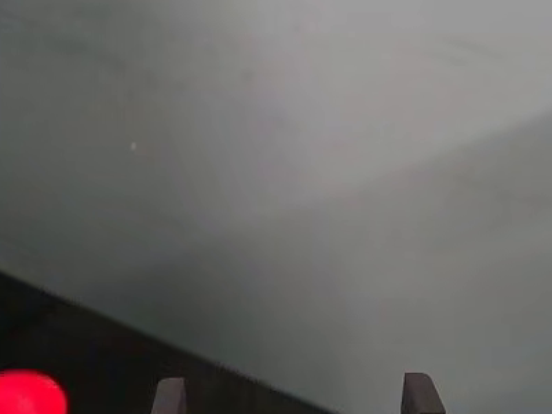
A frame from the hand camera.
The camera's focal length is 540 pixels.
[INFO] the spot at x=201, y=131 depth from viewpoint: 699mm.
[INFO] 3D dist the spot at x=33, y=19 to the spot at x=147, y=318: 457mm.
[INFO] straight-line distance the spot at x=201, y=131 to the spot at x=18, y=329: 358mm.
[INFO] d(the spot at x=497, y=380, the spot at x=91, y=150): 626mm.
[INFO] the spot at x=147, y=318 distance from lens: 827mm.
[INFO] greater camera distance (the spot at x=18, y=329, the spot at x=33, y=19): The spot at x=33, y=19.
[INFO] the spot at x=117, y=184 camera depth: 757mm.
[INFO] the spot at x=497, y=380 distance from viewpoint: 714mm.
